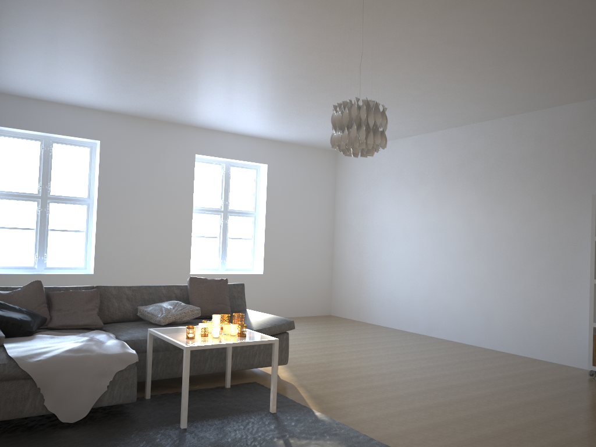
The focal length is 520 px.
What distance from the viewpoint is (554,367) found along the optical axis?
5319mm

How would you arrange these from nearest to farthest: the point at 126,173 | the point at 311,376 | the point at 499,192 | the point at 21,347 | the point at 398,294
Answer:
the point at 21,347 < the point at 311,376 < the point at 499,192 < the point at 126,173 < the point at 398,294

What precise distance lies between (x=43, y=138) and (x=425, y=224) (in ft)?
16.8

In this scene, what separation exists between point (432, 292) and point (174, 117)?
4.18 metres

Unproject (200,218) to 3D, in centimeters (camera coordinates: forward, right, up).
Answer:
(769, -145, 20)

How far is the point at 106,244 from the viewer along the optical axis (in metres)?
6.69

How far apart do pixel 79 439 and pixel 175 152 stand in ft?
16.0

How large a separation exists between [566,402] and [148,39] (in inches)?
174

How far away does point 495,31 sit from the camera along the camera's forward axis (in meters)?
3.82

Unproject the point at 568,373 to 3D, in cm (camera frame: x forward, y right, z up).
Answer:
(505, 265, -139)

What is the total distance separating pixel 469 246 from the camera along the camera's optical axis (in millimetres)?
6520

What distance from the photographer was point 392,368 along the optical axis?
4.98m

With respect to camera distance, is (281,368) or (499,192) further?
(499,192)

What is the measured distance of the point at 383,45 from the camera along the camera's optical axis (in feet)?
13.7

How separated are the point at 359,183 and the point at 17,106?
4.89 metres

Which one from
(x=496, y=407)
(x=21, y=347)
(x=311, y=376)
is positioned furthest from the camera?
(x=311, y=376)

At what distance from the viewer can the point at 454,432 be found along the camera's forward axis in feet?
10.8

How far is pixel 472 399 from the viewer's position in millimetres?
4039

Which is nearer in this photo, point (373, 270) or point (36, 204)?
point (36, 204)

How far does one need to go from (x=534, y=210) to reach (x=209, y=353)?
3968mm

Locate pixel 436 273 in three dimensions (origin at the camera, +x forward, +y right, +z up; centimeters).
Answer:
(694, 186, -56)

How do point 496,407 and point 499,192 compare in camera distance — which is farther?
point 499,192

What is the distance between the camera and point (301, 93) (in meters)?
5.55
